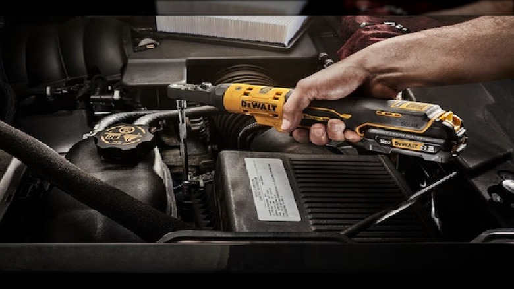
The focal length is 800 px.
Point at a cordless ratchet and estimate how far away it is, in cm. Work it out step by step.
Pixel: (354, 111)
Endpoints: (167, 88), (465, 138)
Apparent span = √((465 − 167)² + (138 − 88)²) = 302 px
True span ≈ 35.5 cm
Distance = focal length × true span ÷ apparent span = 800 × 35.5 ÷ 302 = 94.0 cm
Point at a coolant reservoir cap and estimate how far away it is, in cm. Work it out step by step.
Pixel: (124, 142)
Endpoints: (95, 144), (155, 140)
Apparent span = √((155 − 95)² + (144 − 140)²) = 60 px
True span ≈ 7.4 cm
Distance = focal length × true span ÷ apparent span = 800 × 7.4 ÷ 60 = 98.7 cm
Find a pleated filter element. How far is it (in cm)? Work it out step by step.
Pixel: (234, 27)
Endpoints: (155, 23), (300, 28)
Apparent span = √((300 − 155)² + (28 − 23)²) = 145 px
True span ≈ 21.7 cm
Distance = focal length × true span ÷ apparent span = 800 × 21.7 ÷ 145 = 119.7 cm
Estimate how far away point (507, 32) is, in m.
0.896
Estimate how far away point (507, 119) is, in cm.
105.3
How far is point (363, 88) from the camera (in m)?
1.037
